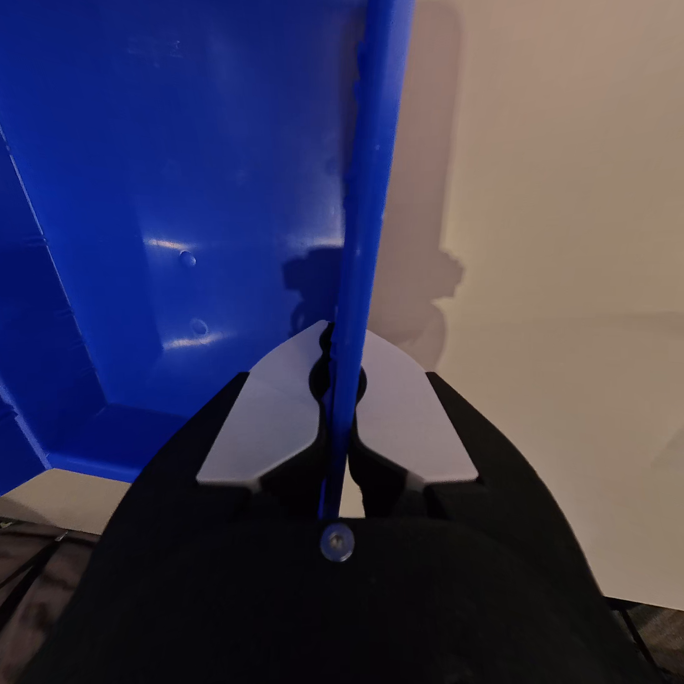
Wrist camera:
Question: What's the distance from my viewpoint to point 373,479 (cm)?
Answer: 7.2 cm

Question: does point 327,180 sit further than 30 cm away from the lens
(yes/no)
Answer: no

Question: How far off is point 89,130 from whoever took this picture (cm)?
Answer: 14.4 cm

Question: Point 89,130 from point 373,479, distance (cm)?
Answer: 20.8 cm

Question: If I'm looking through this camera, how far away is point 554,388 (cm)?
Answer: 17.7 cm

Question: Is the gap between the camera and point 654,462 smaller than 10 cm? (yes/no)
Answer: no

